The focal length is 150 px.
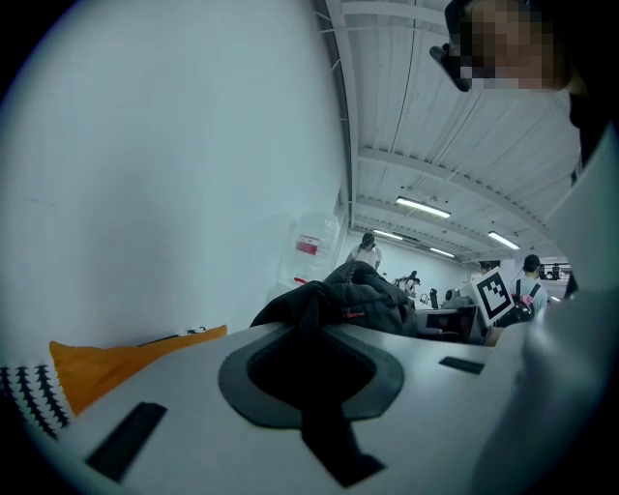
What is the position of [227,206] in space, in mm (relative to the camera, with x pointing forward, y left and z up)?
(513, 301, 162)

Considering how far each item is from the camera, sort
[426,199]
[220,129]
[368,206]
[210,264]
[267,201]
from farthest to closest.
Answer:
[368,206] → [426,199] → [267,201] → [210,264] → [220,129]

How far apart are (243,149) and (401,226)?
5.274 metres

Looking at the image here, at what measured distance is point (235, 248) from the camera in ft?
1.999

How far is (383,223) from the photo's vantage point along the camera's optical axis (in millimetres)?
4678

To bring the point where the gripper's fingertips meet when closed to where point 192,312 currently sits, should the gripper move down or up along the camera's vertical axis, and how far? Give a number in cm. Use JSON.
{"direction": "down", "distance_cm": 19.5}

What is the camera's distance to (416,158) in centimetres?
169.4

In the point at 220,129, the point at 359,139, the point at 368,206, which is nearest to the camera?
the point at 220,129

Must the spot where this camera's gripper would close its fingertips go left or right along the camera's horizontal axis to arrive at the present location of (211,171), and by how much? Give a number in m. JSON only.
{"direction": "left", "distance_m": 0.322}

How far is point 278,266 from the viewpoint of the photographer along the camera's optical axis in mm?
1028

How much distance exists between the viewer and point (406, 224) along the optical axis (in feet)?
13.503

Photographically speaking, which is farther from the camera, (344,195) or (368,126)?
(344,195)

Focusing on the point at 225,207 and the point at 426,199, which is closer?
the point at 225,207

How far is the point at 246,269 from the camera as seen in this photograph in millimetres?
712

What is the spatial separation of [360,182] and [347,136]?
4.472ft

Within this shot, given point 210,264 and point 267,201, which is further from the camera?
point 267,201

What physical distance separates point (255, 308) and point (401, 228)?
523.5 cm

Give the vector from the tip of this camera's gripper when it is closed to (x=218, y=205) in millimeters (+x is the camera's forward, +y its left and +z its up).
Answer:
(361, 325, 209)

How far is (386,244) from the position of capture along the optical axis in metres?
5.431

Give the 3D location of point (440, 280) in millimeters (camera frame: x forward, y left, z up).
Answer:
(4640, -5429, -1308)

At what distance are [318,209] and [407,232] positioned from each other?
439.5cm

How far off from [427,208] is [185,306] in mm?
3487

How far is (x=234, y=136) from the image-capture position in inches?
16.82

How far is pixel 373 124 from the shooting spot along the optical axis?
57.61 inches

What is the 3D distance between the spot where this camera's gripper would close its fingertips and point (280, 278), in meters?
0.966

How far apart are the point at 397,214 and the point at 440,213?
117.2cm

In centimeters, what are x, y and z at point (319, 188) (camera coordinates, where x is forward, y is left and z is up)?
(141.0, -13.5, 61.2)
